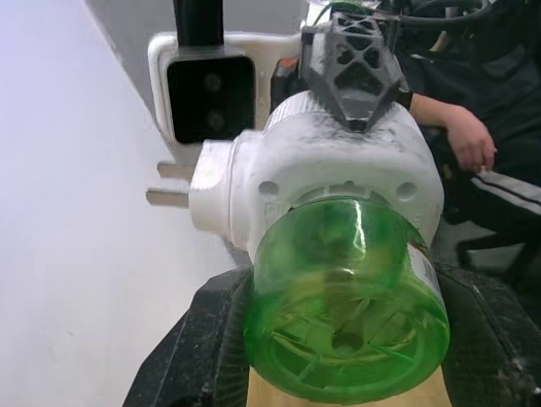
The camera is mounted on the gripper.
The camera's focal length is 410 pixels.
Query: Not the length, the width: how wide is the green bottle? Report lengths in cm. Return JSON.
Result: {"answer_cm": 3.7}
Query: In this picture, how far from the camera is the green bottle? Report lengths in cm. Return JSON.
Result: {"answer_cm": 8.2}
